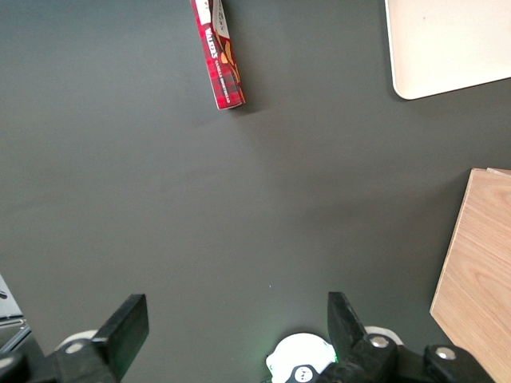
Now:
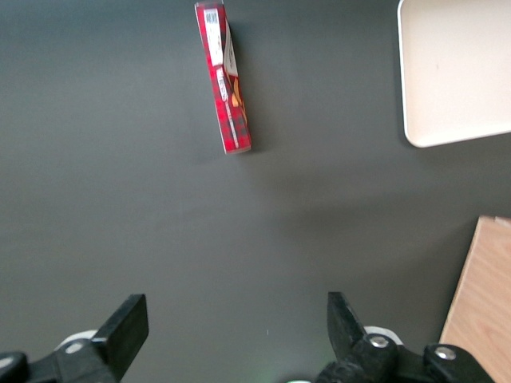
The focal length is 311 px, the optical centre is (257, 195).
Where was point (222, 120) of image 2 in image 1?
[213, 78]
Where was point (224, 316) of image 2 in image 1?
[229, 271]
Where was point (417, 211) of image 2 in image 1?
[409, 163]
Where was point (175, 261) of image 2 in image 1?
[180, 219]
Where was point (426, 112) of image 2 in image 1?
[414, 65]
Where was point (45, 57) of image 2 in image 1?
[52, 30]
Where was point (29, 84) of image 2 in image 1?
[39, 58]
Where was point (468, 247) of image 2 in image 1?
[461, 199]
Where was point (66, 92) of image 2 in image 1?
[73, 64]
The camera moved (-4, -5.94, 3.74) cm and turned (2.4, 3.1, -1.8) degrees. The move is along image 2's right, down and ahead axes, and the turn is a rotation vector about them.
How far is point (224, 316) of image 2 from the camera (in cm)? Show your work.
Same point in image 1: (229, 271)
Lens distortion: small
With the camera's turn undone = (229, 271) rotated by (-2.4, -3.1, 1.8) degrees = (209, 284)
Shift in y = 284 - 316 = -32 px
Pixels from centre = 284 - 195 = 89 px
Depth = (focal length * move down - pixels from centre * move ahead) / shift = (311 * (-5.94) - 89 * 3.74) / (-32) = (-1847.34 - 332.86) / (-32) = -2180.2 / (-32) = 68.1 cm
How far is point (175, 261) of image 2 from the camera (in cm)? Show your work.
Same point in image 1: (180, 219)
Lens distortion: small
With the camera's turn undone = (180, 219) rotated by (-2.4, -3.1, 1.8) degrees = (161, 230)
Shift in y = 230 - 261 = -31 px
Pixels from centre = 230 - 195 = 35 px
Depth = (focal length * move down - pixels from centre * move ahead) / shift = (311 * (-5.94) - 35 * 3.74) / (-31) = (-1847.34 - 130.9) / (-31) = -1978.24 / (-31) = 63.8 cm
